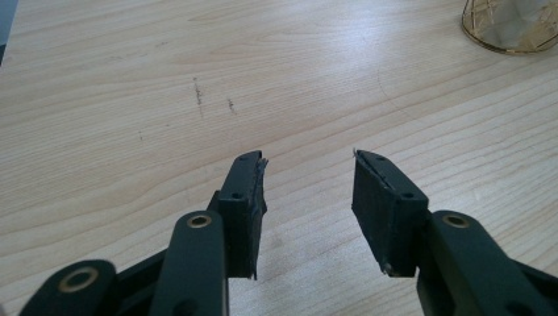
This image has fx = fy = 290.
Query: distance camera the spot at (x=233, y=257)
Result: About 3.1 in.
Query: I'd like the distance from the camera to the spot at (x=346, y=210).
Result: About 6.1 in.
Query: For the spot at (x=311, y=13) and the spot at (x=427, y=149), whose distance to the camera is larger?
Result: The spot at (x=311, y=13).
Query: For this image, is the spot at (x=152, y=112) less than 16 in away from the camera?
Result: Yes.
